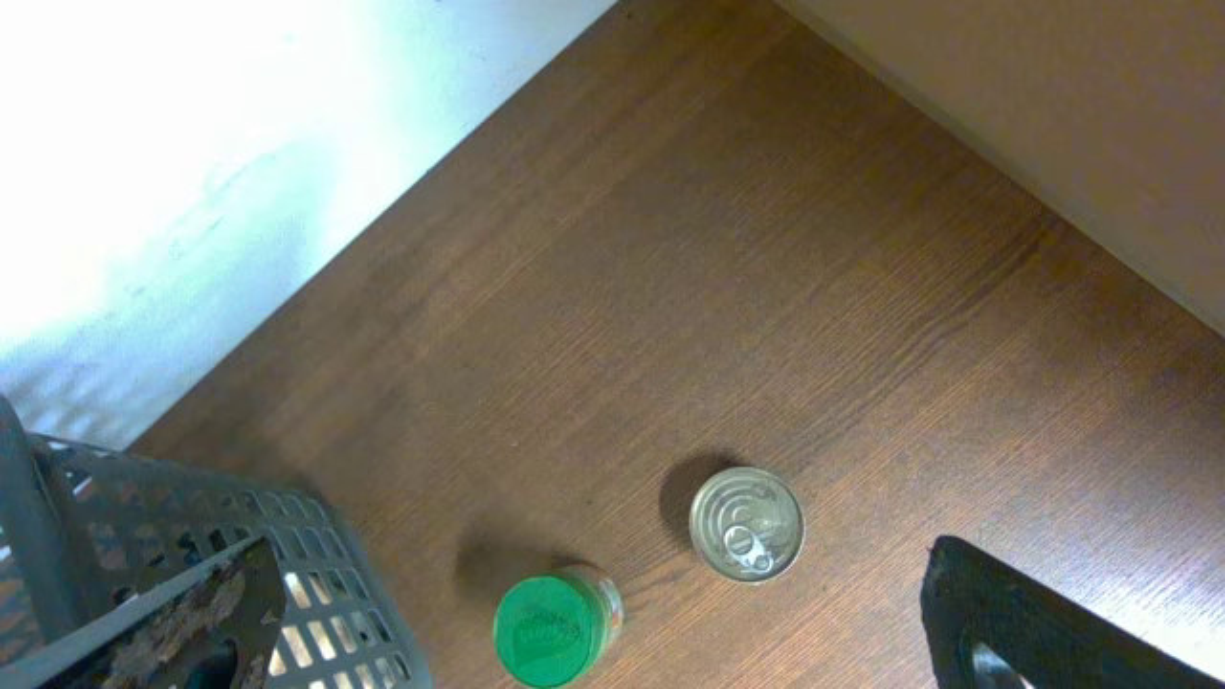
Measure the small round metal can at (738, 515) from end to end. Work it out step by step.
Actual size ≈ 7.4 cm
Opposite edges: (705, 482), (788, 565)
Apparent size = √((788 - 705)² + (565 - 482)²) = 117 px
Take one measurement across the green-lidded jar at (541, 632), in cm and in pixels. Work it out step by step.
Actual size ≈ 9.0 cm
Opposite edges: (495, 647), (622, 609)
Apparent size = √((622 - 495)² + (647 - 609)²) = 133 px
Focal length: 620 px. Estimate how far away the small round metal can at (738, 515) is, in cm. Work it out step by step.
Distance from the camera = focal length · actual size / apparent size = 620 · 7.4 / 117 = 39.2 cm
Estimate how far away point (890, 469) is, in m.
0.431
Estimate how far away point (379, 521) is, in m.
0.514
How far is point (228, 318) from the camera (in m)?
0.562
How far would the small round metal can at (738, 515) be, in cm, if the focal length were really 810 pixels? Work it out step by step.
Distance from the camera = focal length · actual size / apparent size = 810 · 7.4 / 117 = 51.2 cm
